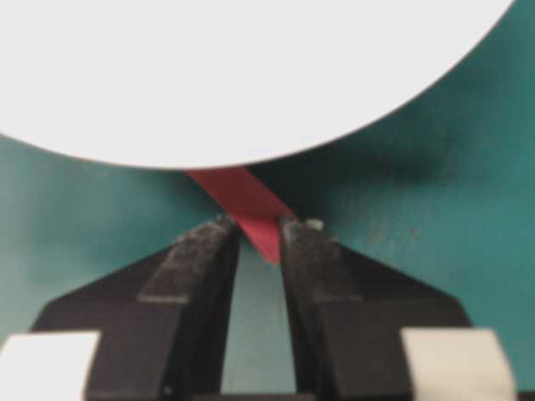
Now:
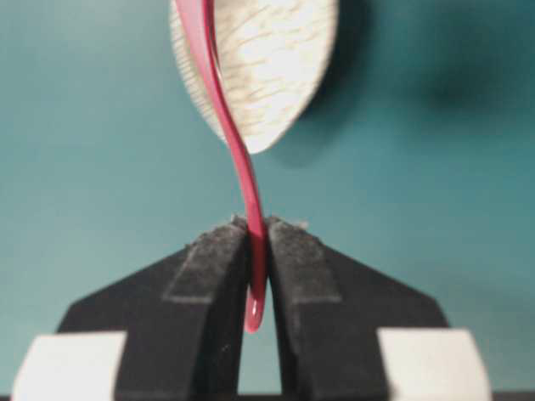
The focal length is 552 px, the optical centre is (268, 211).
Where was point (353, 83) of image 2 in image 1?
out of view
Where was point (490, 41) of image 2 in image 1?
[113, 226]
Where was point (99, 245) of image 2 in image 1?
out of view
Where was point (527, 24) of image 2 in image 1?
[161, 211]
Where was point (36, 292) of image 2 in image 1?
out of view
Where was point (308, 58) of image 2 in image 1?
out of view
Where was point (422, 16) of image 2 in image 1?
[22, 181]
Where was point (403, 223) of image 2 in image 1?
out of view
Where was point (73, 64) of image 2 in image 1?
out of view
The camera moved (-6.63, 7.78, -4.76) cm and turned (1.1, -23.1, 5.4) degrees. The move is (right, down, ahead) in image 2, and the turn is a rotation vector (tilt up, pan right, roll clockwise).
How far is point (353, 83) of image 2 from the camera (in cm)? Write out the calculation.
Same point in image 1: out of view, so can't triangulate
Depth ≈ 23.4 cm
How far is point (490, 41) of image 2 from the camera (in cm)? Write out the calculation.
Same point in image 1: (113, 226)
Lens distortion: small
Without the rotation = (113, 226) rotated by (-1.1, 23.1, -5.4) degrees = (342, 240)
Shift in y = 240 − 41 = 199 px
Pixels from centre = 240 − 211 = 29 px
Depth = (focal length × move down − pixels from centre × move ahead) / shift = (552 × 7.78 − 29 × (-4.76)) / 199 = (4294.56 − (-138.04)) / 199 = 4432.6 / 199 = 22.3 cm
